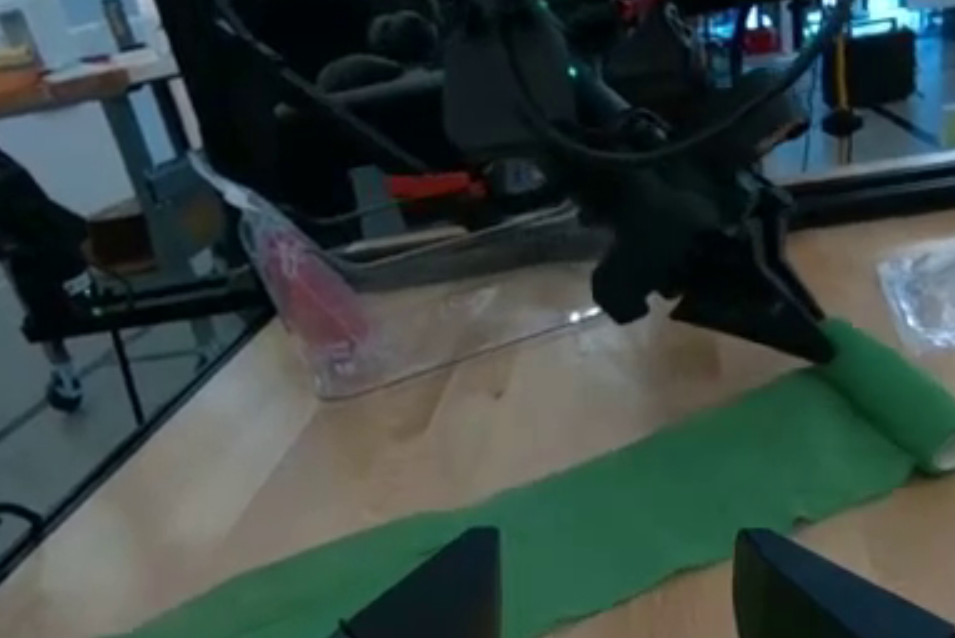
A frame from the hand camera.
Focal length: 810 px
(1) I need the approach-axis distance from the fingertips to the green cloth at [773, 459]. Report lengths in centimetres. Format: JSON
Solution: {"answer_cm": 25.1}
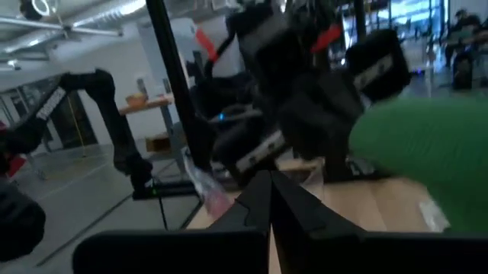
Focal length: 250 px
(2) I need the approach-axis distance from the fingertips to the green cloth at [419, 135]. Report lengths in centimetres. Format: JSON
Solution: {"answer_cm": 1.1}
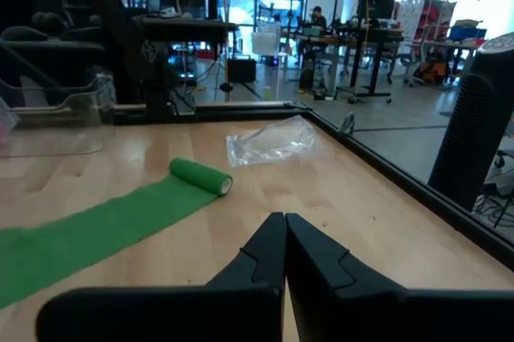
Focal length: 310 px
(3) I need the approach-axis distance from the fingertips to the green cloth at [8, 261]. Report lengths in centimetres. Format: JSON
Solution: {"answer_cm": 15.1}
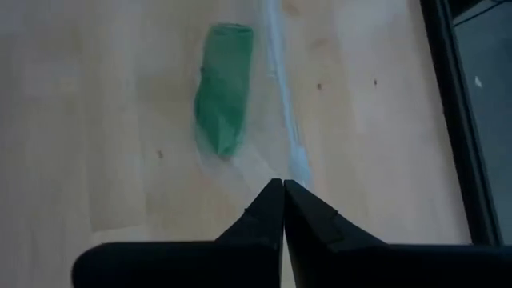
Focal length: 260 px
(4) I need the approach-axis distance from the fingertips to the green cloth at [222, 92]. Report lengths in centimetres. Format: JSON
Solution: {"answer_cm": 15.6}
